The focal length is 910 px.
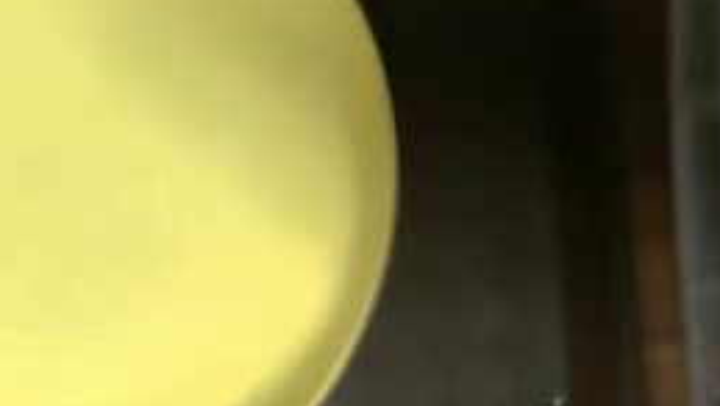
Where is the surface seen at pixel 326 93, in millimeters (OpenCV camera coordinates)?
(-9, -27, 233)

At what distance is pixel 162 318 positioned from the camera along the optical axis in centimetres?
22.6

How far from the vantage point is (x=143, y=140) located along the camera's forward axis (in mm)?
234

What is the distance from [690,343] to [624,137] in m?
0.052

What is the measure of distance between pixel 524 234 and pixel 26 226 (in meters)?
0.128

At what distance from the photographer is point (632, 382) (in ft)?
0.730

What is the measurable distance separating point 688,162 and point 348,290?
0.286 feet

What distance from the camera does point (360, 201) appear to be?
8.89 inches

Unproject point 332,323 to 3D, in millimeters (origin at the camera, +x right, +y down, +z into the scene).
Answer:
(-7, 30, 223)

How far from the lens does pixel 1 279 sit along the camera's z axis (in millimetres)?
228

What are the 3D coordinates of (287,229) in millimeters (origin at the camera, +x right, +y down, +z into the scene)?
(-19, 7, 229)

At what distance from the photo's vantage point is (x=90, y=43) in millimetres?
237

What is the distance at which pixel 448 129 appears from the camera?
234 mm

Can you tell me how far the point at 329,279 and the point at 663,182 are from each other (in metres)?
0.084

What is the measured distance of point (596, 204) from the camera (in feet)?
0.754

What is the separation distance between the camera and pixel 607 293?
22.6cm

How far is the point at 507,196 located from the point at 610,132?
29 millimetres

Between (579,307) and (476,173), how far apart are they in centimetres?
4.1
